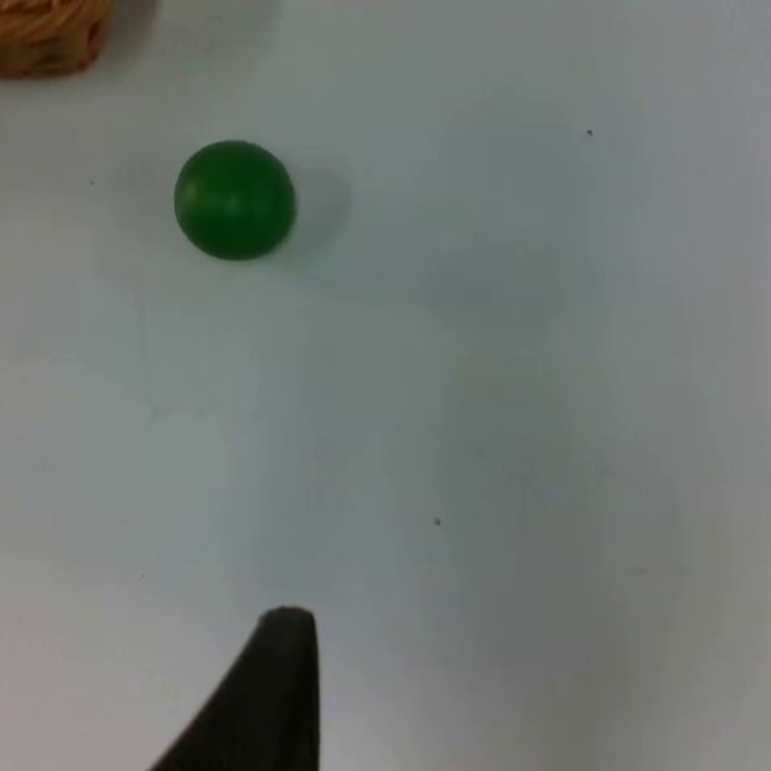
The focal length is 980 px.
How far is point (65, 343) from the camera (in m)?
0.381
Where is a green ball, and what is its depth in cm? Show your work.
Position in the image: (235, 189)
Edge pixels: (175, 200), (294, 200)
Apparent span = 294 - 175 = 119 px
Real span ≈ 4.4 cm
Distance from the camera = focal length * real span / apparent span = 980 * 4.4 / 119 = 36.2 cm
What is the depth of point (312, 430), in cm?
37.1
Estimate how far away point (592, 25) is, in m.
0.412
